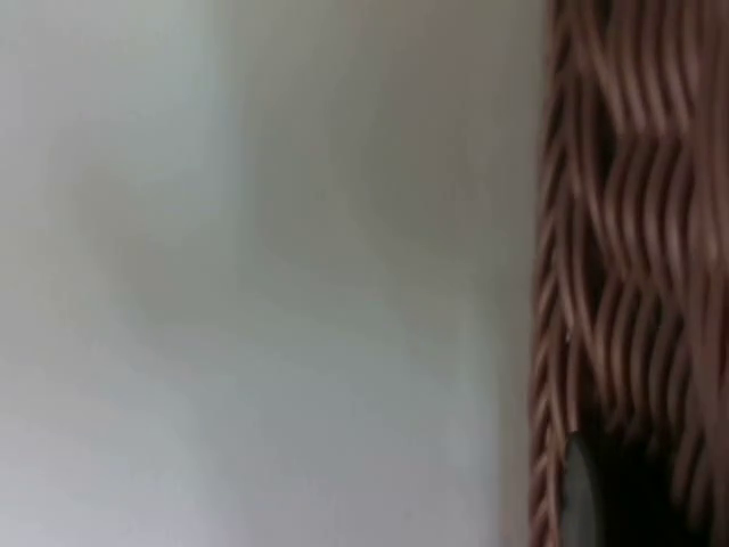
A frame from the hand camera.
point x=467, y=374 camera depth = 16.8 cm
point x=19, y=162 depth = 12.4 cm
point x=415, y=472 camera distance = 16.9 cm
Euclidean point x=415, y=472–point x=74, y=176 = 10.1 cm
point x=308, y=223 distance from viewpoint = 14.5 cm
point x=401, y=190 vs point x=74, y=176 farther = Point x=401, y=190
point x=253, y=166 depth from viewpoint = 13.8 cm
